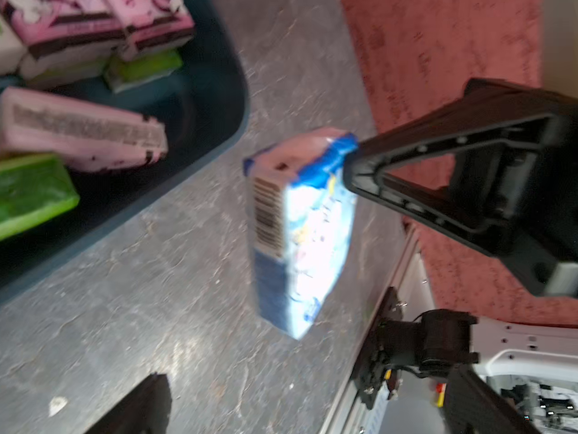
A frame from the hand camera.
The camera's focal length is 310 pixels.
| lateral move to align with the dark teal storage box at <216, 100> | left by 7.6 centimetres |
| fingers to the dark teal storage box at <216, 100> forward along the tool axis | 20.4 centimetres |
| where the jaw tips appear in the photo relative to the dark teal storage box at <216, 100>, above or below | below |
